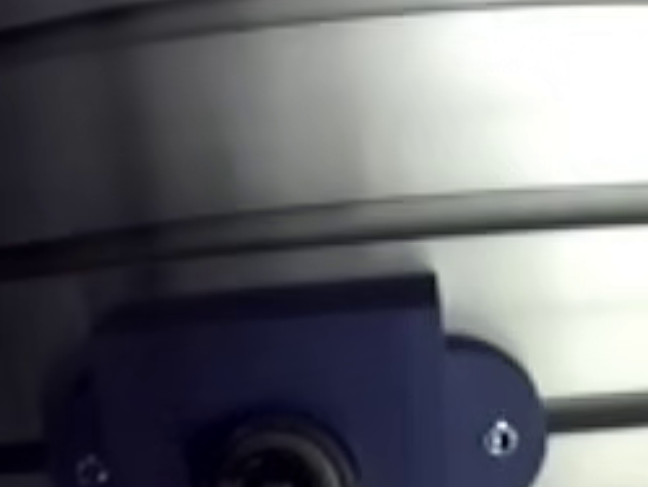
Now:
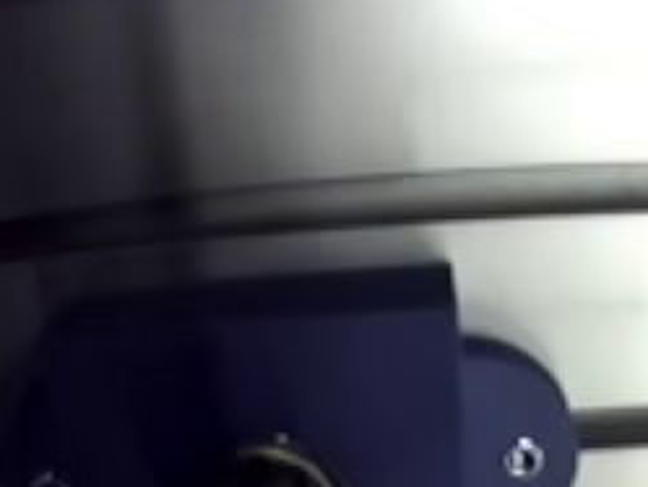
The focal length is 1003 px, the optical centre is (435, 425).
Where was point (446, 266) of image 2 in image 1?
[431, 276]
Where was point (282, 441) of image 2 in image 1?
[290, 429]
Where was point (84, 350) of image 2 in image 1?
[128, 347]
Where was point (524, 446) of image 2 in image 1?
[501, 428]
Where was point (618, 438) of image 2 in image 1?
[581, 423]
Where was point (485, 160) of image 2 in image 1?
[464, 185]
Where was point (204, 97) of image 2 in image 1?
[227, 135]
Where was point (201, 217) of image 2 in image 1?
[227, 236]
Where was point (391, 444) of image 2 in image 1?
[388, 424]
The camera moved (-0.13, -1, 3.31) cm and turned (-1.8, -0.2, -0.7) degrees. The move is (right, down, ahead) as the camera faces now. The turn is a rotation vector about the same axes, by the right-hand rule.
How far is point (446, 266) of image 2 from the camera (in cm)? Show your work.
In image 1: (431, 276)
Lens distortion: small
Corrected for the turn = (431, 276) rotated by (1.8, 0.2, 0.7) degrees = (437, 244)
Shift in y = 244 - 266 = -22 px
Pixels from centre = 244 - 425 = -181 px
Depth = (focal length * move down - pixels from centre * move ahead) / shift = (1003 * (-1) - (-181) * 3.31) / (-22) = (-1003 - (-599.11)) / (-22) = -403.89 / (-22) = 18.4 cm
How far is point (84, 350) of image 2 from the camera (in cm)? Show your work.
In image 1: (128, 347)
Lens distortion: too large to triangulate
Depth by eye ~ 16.7 cm
